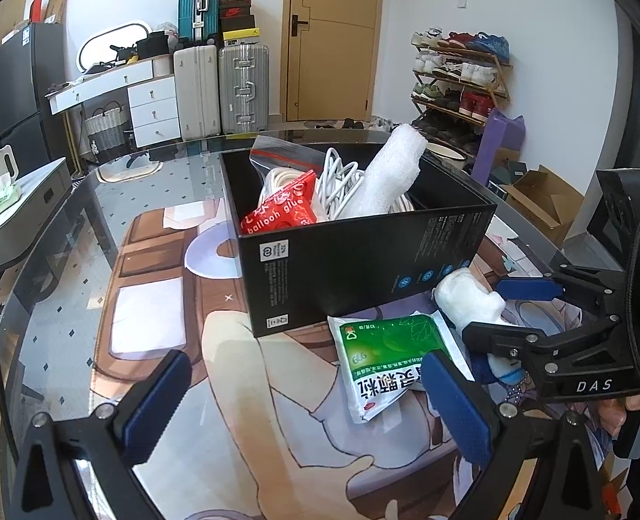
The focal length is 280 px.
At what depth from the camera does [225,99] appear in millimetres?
1575

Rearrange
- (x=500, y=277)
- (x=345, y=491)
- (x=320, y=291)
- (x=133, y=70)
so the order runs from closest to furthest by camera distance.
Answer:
(x=345, y=491) < (x=320, y=291) < (x=500, y=277) < (x=133, y=70)

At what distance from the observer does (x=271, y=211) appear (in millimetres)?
151

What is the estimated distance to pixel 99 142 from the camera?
4.612ft

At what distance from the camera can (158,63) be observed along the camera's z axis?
1.232 meters

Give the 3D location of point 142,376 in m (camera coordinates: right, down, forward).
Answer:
(-0.103, 0.067, 0.124)

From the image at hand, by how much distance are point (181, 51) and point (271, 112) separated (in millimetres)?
1069

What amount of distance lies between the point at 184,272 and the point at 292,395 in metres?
0.124

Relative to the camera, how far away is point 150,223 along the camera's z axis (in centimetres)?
23.8

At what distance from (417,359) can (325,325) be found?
0.199 ft

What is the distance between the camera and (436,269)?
0.594ft

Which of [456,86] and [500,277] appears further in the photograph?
[456,86]

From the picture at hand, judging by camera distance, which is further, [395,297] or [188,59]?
[188,59]

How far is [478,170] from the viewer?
128.8 centimetres

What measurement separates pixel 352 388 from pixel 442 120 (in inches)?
77.40

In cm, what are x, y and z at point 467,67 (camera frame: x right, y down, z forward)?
(84.8, -110.0, 109.7)

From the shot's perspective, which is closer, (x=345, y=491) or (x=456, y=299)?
(x=345, y=491)

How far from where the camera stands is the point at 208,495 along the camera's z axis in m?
0.083

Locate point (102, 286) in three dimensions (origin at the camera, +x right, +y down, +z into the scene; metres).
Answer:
(-0.179, 0.020, 0.173)

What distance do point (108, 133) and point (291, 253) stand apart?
216.9 centimetres

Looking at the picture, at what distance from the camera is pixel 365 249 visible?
0.457 feet

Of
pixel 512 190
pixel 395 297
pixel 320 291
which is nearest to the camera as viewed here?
pixel 320 291

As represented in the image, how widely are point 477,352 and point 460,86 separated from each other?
1887 millimetres
